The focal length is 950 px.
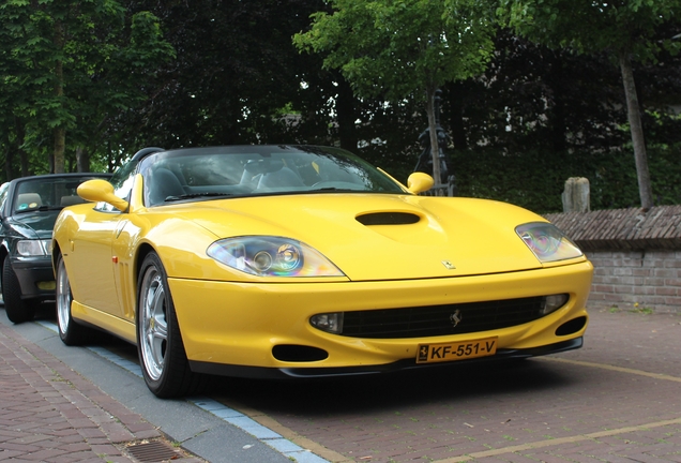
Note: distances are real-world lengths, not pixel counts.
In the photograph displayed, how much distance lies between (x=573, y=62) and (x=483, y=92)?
2.51m

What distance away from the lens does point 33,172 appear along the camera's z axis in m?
51.2

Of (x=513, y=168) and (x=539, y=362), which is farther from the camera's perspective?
(x=513, y=168)

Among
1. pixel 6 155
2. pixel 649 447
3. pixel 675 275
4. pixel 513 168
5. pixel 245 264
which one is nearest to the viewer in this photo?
pixel 649 447

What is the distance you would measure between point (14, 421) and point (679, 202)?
22233 millimetres

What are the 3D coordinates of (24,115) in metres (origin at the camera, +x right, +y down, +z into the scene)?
(-5.97, -2.19, 17.92)

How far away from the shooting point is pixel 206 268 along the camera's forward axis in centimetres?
448

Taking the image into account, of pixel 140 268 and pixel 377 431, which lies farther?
pixel 140 268

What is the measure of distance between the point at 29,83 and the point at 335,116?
1246 centimetres

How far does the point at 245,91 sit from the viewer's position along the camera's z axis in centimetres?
2617

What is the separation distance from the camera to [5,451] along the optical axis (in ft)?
13.2

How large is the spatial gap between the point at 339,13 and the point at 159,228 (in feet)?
39.9

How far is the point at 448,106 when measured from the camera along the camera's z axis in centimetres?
2728

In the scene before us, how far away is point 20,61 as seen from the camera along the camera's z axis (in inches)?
682

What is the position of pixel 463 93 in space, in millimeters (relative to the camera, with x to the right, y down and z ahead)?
(3442, -3863, 26688)

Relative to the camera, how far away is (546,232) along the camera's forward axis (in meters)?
5.05

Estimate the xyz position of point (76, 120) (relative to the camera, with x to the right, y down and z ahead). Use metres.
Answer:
(-5.21, -2.19, 18.77)

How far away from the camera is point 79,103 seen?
18.3 meters

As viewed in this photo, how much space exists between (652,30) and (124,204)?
8.16m

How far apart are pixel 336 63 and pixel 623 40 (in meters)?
6.87

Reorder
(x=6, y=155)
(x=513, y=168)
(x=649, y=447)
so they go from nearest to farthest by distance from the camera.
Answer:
(x=649, y=447) < (x=513, y=168) < (x=6, y=155)

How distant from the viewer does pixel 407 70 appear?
16.7 metres

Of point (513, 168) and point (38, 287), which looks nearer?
point (38, 287)
